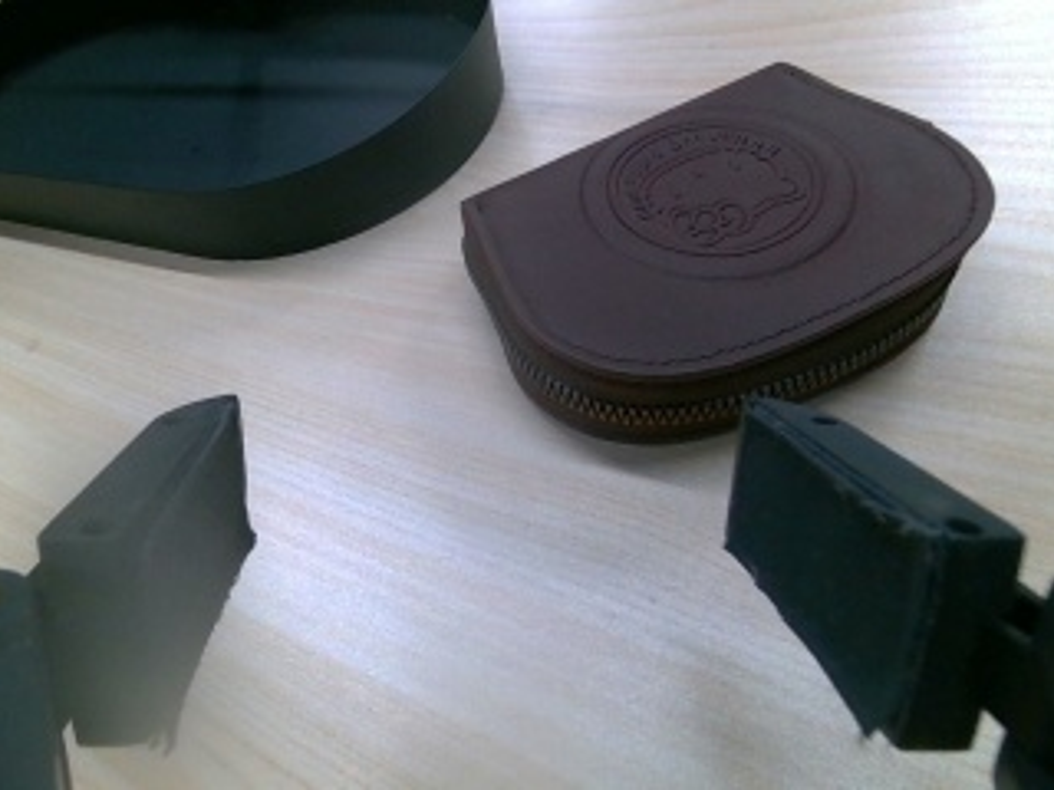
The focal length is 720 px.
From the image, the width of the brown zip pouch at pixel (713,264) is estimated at 10.8cm.
